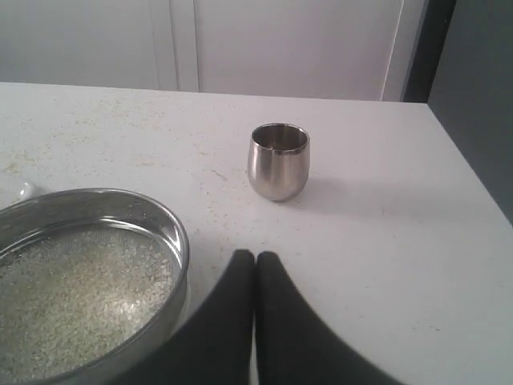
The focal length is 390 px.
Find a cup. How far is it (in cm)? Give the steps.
Position in the image: (278, 160)
Edges: (276, 200), (280, 124)
Size in pixels = √((280 − 276)² + (200 − 124)²) = 76 px
True size ≈ 9.3 cm
Depth = focal length × true size / size in pixels = 390 × 9.3 / 76 = 47.7 cm
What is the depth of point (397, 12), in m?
0.929
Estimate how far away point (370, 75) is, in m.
1.026
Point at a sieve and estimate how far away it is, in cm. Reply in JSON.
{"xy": [94, 258], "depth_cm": 39.0}
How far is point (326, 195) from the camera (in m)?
0.495
